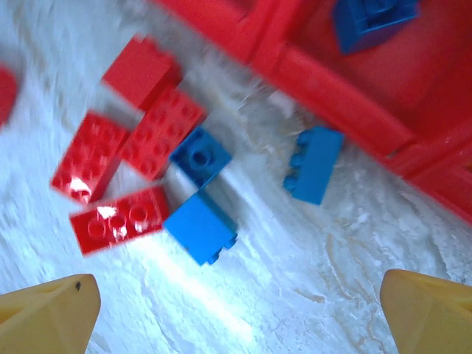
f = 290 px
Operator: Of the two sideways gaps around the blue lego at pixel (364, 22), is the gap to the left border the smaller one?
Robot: No.
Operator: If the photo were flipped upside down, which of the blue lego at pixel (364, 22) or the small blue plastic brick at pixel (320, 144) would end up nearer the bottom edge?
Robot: The blue lego.
